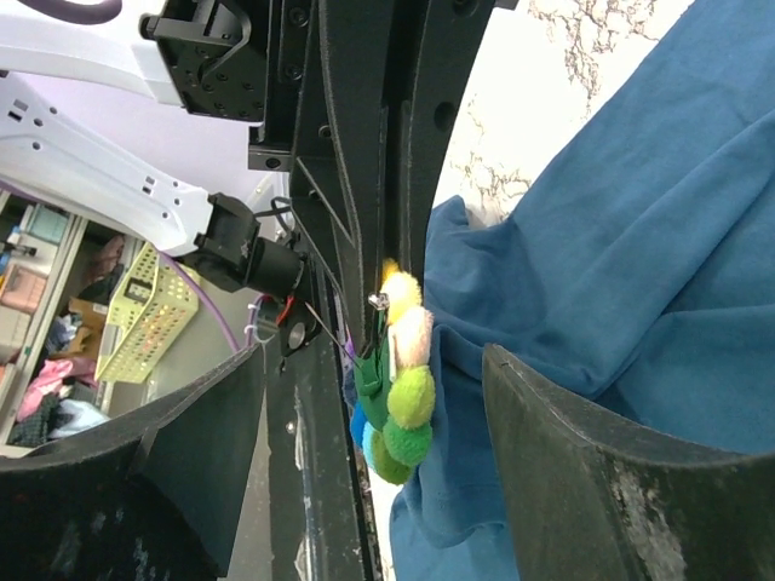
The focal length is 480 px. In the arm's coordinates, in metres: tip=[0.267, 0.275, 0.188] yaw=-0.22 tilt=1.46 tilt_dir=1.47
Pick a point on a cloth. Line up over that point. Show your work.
Cloth: pixel (625, 279)
Where the gripper would land: (379, 358)
Gap right in the image ≈ 0.039 m
Gap up in the image ≈ 0.075 m
Image right, in the arm's axes = (cos(yaw), sin(yaw)) = (cos(-0.22), sin(-0.22)) = (0.976, -0.218)
Image up, in the arm's axes = (-sin(yaw), cos(yaw)) = (0.218, 0.976)
Move = gap right × image right + gap up × image up = 0.039 × (0.976, -0.218) + 0.075 × (0.218, 0.976) = (0.054, 0.065) m
Goal = tip + move = (0.267, 0.275) + (0.054, 0.065) = (0.321, 0.340) m
Distance to move = √(0.054² + 0.065²) = 0.085 m
Lined up before moving (within 0.02 m)? 0.085 ≥ 0.02, so no
